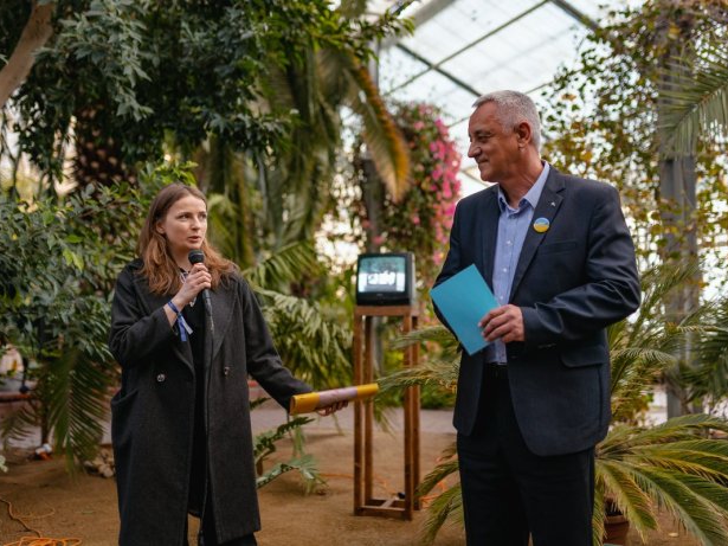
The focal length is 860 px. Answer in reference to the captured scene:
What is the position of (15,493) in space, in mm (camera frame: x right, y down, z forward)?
(-2467, 1561, 6034)

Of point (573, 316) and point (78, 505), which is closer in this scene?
point (573, 316)

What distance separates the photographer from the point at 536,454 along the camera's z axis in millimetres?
2317

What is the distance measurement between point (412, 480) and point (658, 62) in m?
3.85

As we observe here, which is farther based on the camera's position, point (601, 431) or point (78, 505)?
point (78, 505)

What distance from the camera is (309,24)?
19.5ft

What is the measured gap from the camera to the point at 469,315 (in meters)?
2.38

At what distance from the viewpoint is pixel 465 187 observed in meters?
14.1

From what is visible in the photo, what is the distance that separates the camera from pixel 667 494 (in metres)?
3.98

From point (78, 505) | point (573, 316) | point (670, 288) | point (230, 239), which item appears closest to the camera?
point (573, 316)

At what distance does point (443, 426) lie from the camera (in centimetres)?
941

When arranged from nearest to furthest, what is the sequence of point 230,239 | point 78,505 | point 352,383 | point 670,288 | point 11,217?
point 11,217 < point 670,288 < point 78,505 < point 352,383 < point 230,239

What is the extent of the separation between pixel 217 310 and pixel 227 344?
0.13 m

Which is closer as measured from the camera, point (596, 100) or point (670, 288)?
point (670, 288)

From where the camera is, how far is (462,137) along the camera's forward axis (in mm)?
12299

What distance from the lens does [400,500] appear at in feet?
18.1

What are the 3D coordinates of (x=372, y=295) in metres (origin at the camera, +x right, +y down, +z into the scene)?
(0.05, 0.14, 5.31)

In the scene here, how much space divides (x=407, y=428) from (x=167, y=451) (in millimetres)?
2638

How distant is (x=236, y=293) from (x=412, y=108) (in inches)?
340

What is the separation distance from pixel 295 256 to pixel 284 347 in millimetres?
918

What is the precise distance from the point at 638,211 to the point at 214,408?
15.4ft

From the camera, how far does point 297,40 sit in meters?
6.06

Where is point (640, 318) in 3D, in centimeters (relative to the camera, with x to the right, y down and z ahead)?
(153, 25, 475)
